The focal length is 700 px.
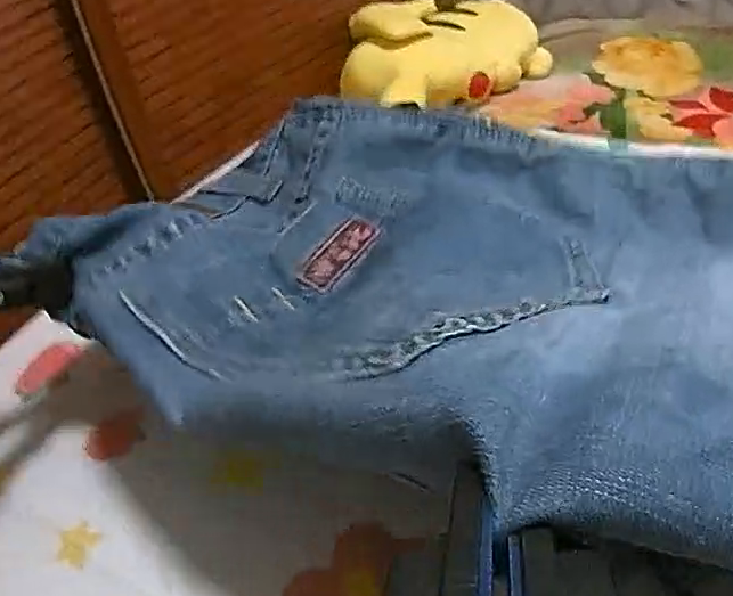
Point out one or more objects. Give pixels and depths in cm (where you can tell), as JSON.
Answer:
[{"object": "yellow plush toy", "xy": [439, 49], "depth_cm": 108.1}, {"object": "bed sheet", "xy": [137, 556]}, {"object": "pants", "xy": [730, 328]}]

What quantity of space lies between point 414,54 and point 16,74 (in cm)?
58.8

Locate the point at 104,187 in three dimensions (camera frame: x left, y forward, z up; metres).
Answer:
(0.346, 0.892, 0.143)

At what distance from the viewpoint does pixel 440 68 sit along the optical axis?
1.071m

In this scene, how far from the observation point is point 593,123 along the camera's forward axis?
100.3cm

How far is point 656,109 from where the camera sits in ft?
3.271

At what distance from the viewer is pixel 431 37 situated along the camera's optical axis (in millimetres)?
1094

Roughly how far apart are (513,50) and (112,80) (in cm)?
67.6

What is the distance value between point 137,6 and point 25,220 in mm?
320

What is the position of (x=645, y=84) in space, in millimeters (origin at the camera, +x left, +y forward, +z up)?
(-445, 1071, 353)

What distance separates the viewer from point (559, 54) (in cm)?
123.4

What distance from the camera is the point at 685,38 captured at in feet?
3.935

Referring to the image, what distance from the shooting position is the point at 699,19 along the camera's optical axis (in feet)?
5.775

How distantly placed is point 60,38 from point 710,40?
3.610ft

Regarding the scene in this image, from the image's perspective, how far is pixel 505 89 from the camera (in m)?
1.163
